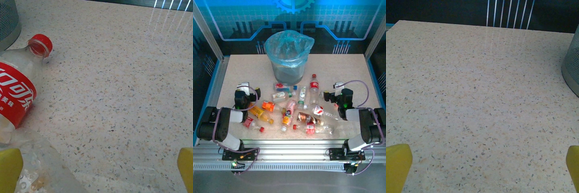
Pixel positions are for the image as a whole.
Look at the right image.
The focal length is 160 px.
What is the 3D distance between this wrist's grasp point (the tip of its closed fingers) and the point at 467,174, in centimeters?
8.6

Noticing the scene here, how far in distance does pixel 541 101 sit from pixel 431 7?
0.360 meters

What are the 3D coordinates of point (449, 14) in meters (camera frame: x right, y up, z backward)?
(-0.087, 0.215, -0.409)

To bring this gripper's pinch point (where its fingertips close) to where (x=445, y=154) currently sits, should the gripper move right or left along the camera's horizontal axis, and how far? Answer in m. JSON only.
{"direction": "left", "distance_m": 0.045}

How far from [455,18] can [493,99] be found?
0.291 metres

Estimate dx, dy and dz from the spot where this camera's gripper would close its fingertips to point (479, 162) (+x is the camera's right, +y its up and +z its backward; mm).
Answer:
(-6, -38, -78)

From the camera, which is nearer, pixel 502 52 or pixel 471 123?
pixel 471 123

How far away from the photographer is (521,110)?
0.742 feet

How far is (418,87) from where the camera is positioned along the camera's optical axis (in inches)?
9.73

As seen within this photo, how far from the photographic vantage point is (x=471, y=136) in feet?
0.633

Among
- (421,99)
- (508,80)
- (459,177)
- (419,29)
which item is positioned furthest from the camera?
(419,29)

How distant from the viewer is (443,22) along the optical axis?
0.427 meters

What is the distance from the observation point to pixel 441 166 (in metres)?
0.166

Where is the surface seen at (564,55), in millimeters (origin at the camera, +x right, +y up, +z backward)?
(184, 91, -341)

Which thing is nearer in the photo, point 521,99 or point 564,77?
point 521,99

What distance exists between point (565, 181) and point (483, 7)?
0.400 metres

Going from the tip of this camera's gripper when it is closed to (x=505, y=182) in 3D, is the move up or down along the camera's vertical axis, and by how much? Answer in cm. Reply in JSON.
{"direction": "down", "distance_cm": 5.3}

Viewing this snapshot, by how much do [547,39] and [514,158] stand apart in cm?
33.1

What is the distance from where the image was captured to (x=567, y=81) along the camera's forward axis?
27.0cm

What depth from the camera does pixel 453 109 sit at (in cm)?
22.1

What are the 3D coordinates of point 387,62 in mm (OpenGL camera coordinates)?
(-173, 61, -287)

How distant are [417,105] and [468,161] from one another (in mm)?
109

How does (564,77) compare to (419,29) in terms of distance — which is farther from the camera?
(419,29)

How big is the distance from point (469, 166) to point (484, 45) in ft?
0.855

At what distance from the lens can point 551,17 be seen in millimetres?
402

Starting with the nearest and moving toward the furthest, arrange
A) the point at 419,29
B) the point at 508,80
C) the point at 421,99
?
the point at 421,99 → the point at 508,80 → the point at 419,29

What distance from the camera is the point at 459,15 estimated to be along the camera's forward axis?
0.409 m
